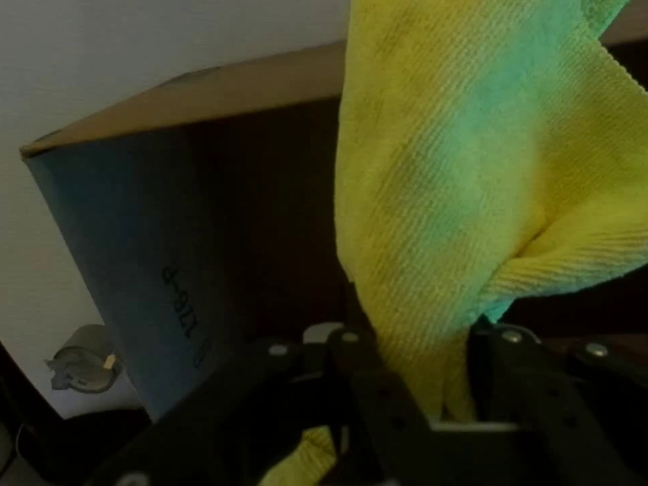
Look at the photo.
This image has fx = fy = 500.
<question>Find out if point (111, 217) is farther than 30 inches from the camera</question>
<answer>no</answer>
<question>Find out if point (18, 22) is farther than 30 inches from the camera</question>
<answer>no</answer>
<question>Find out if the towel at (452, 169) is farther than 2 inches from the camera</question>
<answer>yes</answer>
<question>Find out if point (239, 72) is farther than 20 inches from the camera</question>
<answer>no</answer>
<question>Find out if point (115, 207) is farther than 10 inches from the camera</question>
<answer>yes</answer>
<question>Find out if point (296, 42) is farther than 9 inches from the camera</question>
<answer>yes</answer>
